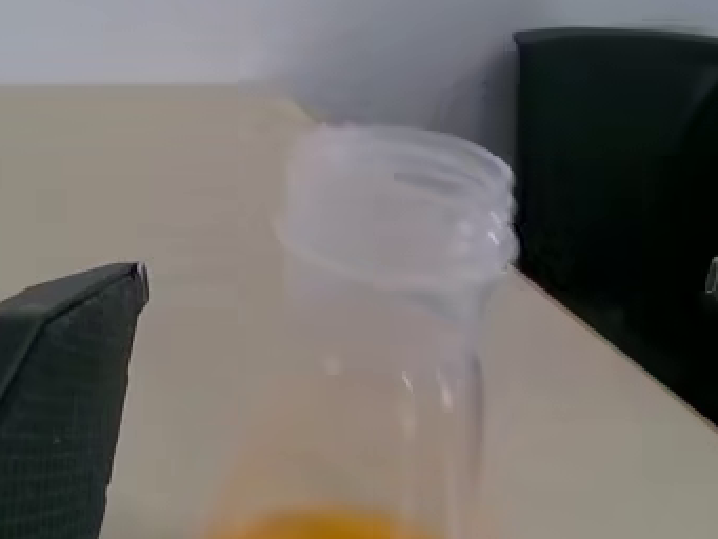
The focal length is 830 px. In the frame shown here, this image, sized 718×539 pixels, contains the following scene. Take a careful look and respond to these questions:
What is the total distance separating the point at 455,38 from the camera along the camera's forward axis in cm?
88.1

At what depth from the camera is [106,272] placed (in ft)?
0.315

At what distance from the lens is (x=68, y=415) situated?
75 mm

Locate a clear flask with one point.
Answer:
[373,449]

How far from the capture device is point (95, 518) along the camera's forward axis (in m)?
0.083

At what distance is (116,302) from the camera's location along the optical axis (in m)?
0.092

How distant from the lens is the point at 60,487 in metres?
0.073
